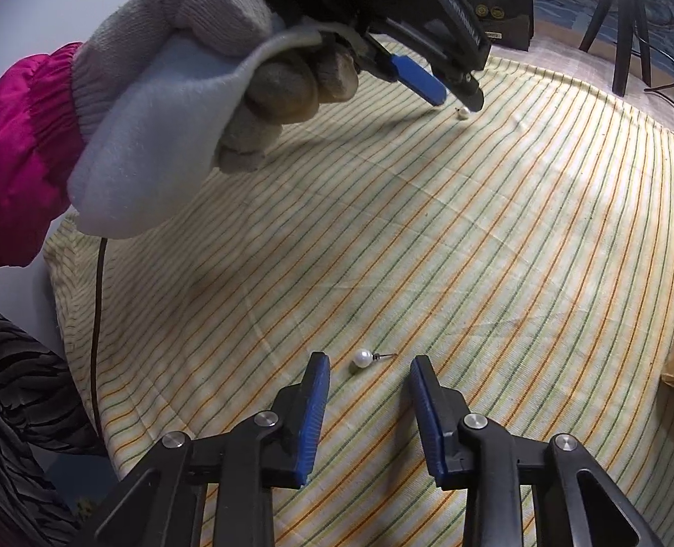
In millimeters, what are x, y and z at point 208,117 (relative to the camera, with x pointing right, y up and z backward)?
(-45, 53, -90)

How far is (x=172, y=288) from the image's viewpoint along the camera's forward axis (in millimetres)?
189

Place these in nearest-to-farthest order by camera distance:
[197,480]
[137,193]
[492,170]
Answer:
[197,480], [137,193], [492,170]

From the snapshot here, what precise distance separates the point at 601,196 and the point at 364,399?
0.177 meters

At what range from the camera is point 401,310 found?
0.138 metres

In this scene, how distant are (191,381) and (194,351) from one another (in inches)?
0.70

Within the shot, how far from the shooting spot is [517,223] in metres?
0.141

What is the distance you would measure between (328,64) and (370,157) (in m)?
0.090

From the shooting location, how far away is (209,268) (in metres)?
0.187

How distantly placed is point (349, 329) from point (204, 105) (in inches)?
4.36

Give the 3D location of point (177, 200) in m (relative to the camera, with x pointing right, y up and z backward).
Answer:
(-0.061, 0.028, -0.105)

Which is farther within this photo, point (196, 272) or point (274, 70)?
point (196, 272)

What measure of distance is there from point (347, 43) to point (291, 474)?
155mm

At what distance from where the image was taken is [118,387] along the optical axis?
165 millimetres

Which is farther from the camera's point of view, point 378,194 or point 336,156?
point 336,156

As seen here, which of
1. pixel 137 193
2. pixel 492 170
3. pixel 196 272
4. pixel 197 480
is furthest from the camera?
pixel 196 272

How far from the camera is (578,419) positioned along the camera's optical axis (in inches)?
3.50

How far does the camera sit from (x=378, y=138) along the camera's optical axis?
203 millimetres

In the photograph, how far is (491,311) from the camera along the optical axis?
4.89 inches

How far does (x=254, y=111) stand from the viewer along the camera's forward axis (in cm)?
10.5

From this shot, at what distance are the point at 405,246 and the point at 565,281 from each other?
0.273ft

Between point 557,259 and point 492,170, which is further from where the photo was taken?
point 492,170

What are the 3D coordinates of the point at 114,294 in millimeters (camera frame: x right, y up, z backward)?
(-185, -16, -209)
